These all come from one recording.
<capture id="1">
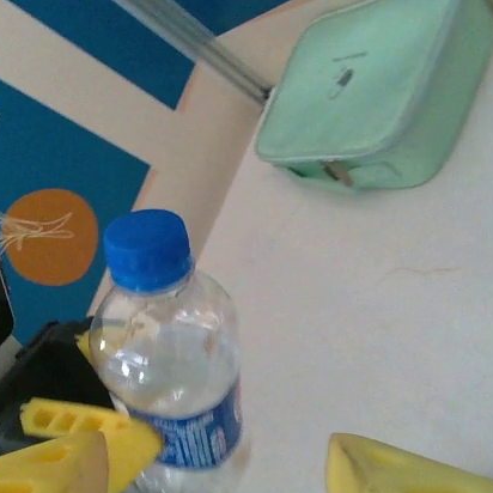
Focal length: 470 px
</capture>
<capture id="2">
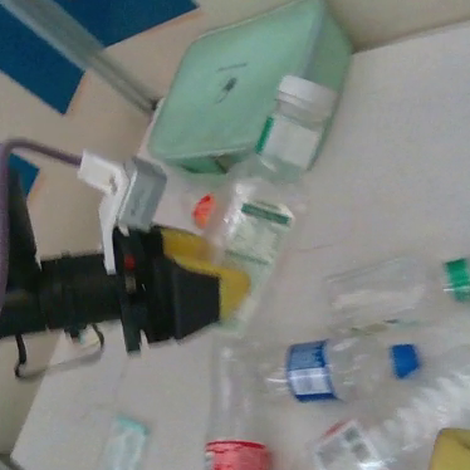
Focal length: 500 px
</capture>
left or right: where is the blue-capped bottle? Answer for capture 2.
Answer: right
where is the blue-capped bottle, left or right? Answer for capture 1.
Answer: left
